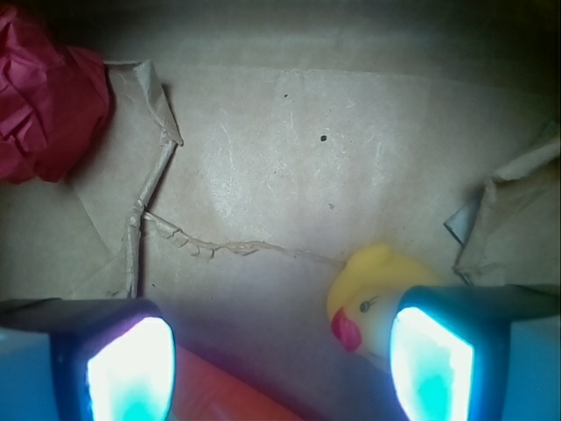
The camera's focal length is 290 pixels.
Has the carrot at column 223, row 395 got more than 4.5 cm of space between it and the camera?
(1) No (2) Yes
2
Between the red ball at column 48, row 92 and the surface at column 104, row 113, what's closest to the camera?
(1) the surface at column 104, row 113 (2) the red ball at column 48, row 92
2
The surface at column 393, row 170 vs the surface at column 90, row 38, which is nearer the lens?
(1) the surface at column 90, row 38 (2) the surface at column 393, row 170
2
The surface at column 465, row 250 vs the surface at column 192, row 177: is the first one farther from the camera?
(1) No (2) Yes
1
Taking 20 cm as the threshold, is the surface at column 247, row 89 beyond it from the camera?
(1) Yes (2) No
2
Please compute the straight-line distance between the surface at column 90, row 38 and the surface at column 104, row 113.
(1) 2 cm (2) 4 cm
2
